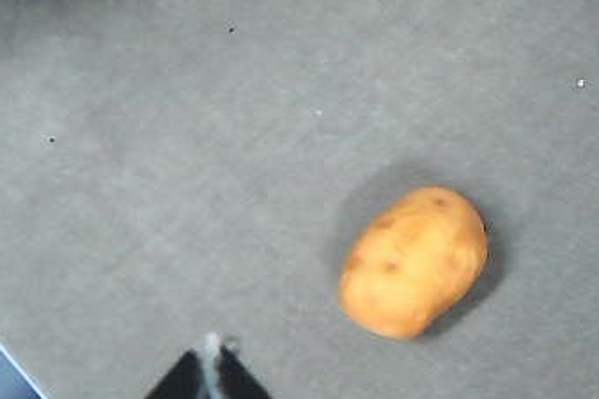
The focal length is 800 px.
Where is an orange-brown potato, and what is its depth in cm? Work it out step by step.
Position in the image: (419, 258)
Opposite edges: (356, 320), (473, 203)
Size in the image = √((473 - 356)² + (320 - 203)²) = 165 px
Real size ≈ 9.1 cm
Distance from the camera = focal length × real size / size in the image = 800 × 9.1 / 165 = 44.1 cm
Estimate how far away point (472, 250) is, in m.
0.42
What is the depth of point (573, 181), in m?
0.48
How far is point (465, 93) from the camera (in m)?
0.51
